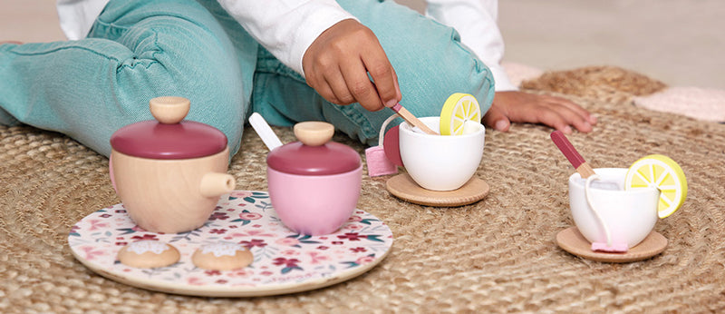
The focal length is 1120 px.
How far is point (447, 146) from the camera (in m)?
0.83
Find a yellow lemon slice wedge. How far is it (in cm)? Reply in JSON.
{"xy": [660, 180], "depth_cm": 72.4}
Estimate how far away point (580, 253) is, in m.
0.74
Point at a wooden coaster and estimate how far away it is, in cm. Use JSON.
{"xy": [630, 255], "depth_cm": 73.0}
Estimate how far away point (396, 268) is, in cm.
73.1
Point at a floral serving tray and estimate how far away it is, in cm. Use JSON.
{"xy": [245, 229], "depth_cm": 73.9}
